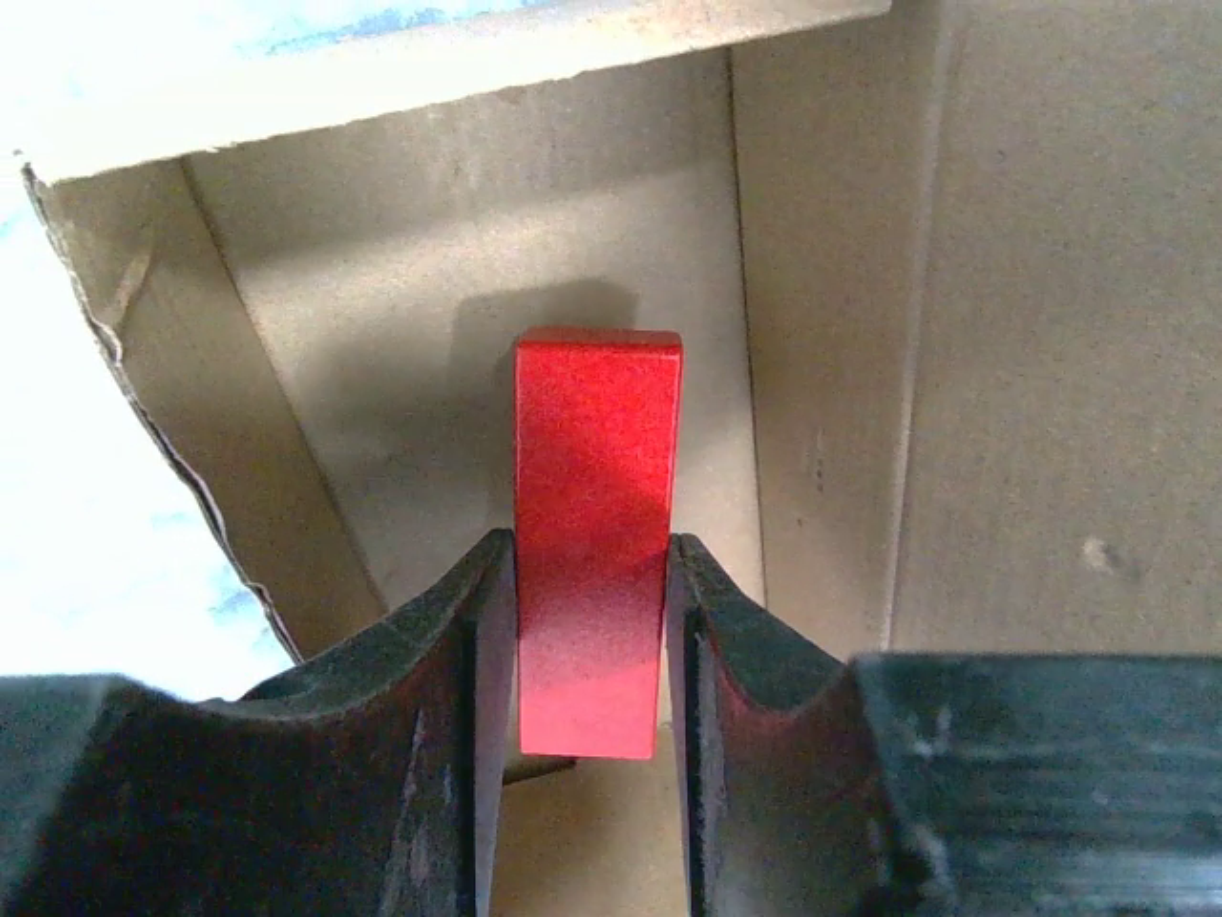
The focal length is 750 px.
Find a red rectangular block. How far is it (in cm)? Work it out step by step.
Position in the image: (596, 392)
Endpoints: (518, 543), (667, 543)
Span in pixels = 667 - 518 = 149 px
Real span: about 2.7 cm
Distance from the camera = focal length * real span / span in pixels = 750 * 2.7 / 149 = 13.6 cm
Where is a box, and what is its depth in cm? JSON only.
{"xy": [923, 230], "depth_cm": 9.8}
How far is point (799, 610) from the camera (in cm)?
17.5
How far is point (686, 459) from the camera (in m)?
0.166
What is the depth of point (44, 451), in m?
0.132
